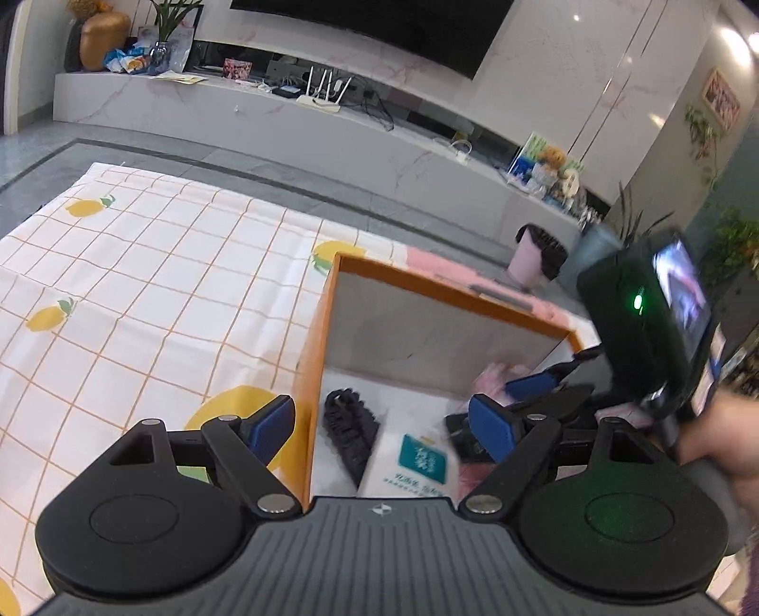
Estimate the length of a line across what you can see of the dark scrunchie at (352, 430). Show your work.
Actual size ≈ 3.7 cm
Edges: (333, 446), (379, 422)
Size in the image = sqrt((379 - 333)^2 + (446 - 422)^2) = 52 px
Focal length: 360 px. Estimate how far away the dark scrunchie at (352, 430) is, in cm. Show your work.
Distance = focal length * actual size / size in the image = 360 * 3.7 / 52 = 25.6 cm
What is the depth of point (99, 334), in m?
0.216
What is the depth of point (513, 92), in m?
1.366
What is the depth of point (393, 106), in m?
1.480
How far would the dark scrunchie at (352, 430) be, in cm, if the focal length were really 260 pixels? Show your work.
Distance = focal length * actual size / size in the image = 260 * 3.7 / 52 = 18.5 cm
